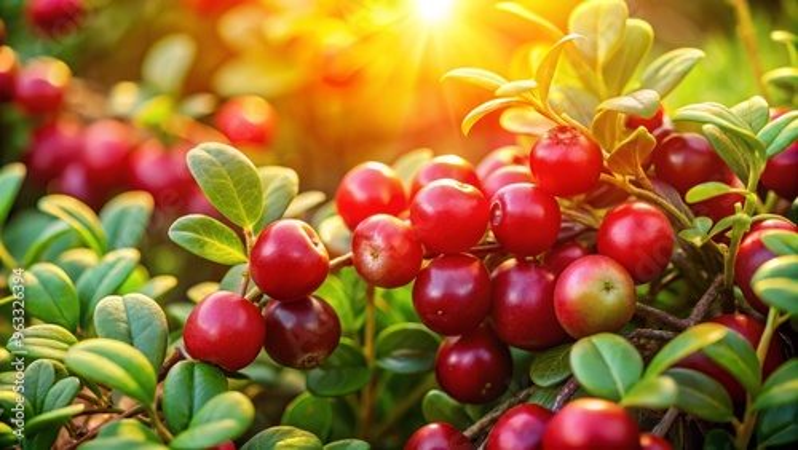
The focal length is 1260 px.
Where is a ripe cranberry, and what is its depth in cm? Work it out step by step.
Position in the image: (752, 339)
Endpoints: (675, 366), (778, 335)
Apparent size = √((778 - 675)² + (366 - 335)²) = 108 px
Actual size ≈ 1.1 cm
Depth = focal length · actual size / apparent size = 1260 · 1.1 / 108 = 12.8 cm
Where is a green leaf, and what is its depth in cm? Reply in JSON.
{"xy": [114, 367], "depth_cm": 12.4}
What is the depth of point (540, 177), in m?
0.139
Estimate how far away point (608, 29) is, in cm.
14.9
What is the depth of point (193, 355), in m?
0.137
